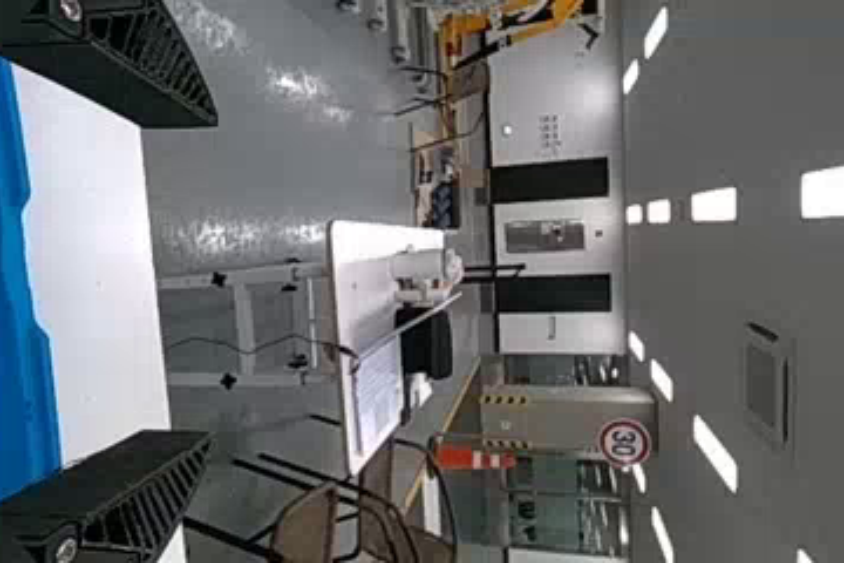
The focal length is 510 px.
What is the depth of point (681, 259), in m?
5.915
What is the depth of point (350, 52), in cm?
323.6
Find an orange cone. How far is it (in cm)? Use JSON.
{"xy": [455, 458], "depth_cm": 478.0}
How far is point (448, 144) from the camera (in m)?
5.765
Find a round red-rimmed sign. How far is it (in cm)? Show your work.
Position in the image: (624, 437)
Edge pixels: (599, 442), (650, 442)
Size in the image = 650 - 599 = 51 px
Physical size ≈ 45.3 cm
Depth = focal length * physical size / size in the image = 510 * 45.3 / 51 = 453.0 cm
